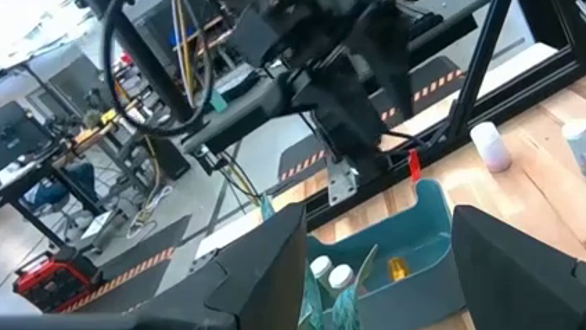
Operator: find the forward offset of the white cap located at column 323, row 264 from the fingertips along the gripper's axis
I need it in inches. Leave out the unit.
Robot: 13.4
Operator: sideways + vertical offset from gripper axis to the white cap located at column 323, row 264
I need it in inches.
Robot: 1.2 to the left / 9.8 down
